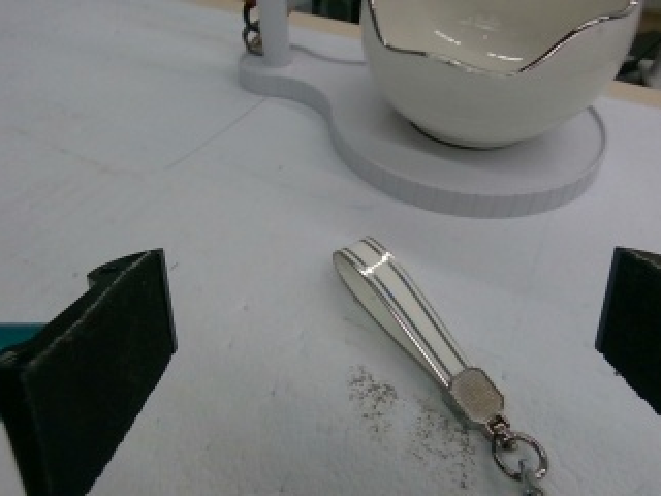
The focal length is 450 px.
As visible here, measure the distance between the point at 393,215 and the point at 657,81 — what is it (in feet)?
6.139

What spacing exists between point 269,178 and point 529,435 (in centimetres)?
17.9

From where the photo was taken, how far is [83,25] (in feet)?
1.368

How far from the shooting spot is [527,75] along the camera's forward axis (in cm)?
19.2

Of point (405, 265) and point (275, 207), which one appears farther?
point (275, 207)

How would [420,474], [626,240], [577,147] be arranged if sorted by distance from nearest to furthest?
[420,474], [626,240], [577,147]

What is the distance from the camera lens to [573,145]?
0.255 meters

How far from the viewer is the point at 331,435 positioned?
0.510 ft

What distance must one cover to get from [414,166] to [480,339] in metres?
0.102

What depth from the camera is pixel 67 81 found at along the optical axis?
0.340 m

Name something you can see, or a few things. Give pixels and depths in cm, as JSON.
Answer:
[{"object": "bowl", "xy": [496, 56], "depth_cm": 27.5}, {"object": "white key strap", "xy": [405, 306], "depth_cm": 17.3}, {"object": "white mat", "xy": [106, 156], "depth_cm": 27.2}]

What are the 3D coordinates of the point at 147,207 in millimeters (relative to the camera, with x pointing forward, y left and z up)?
(239, 97, 21)

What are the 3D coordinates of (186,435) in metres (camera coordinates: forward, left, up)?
(0.156, 0.050, -0.065)

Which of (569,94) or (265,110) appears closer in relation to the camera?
(569,94)

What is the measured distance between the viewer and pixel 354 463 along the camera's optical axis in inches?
5.87

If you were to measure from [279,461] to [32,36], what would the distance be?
1.445 ft

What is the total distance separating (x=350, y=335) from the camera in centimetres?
18.3

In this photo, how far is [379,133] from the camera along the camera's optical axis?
262mm
